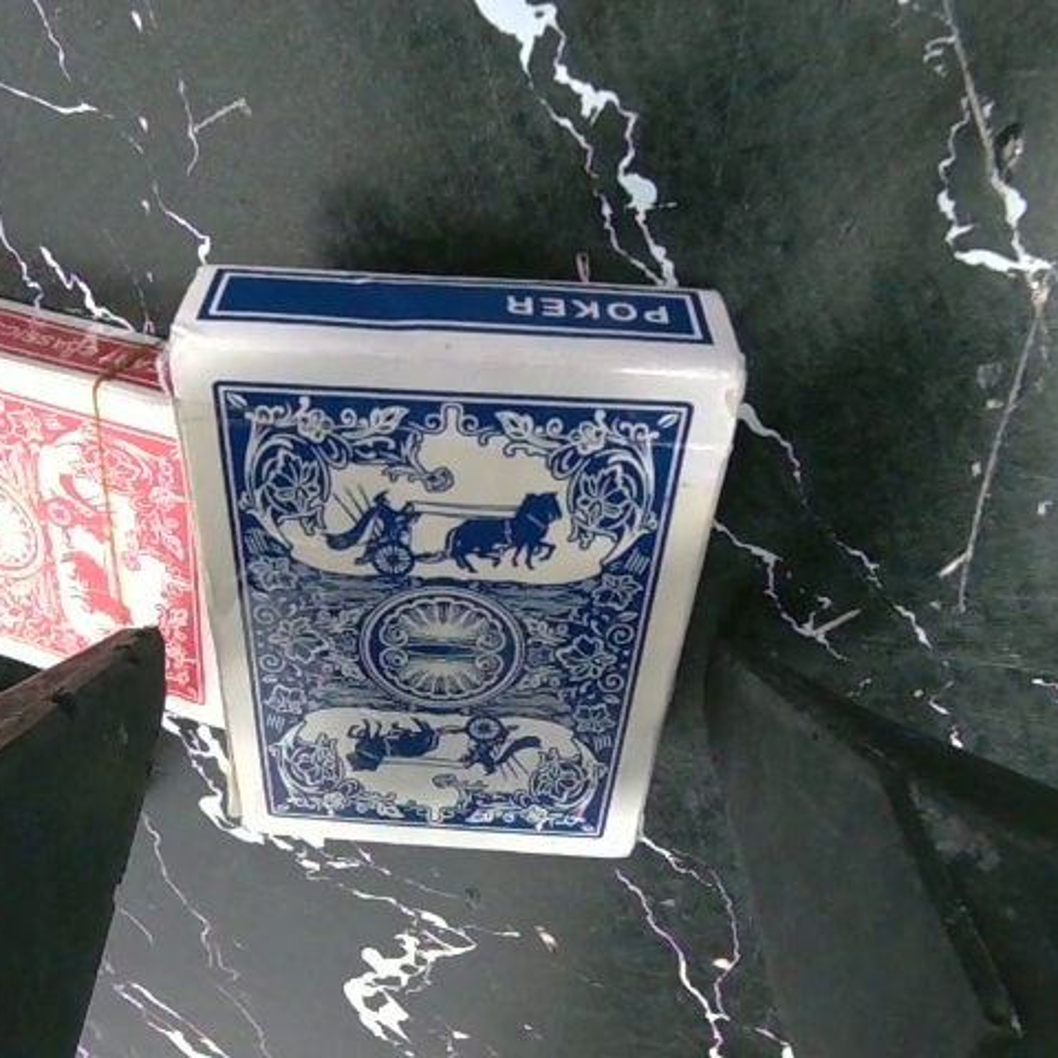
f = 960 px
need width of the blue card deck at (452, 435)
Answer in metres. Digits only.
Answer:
0.064
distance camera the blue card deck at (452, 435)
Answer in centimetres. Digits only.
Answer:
11.1
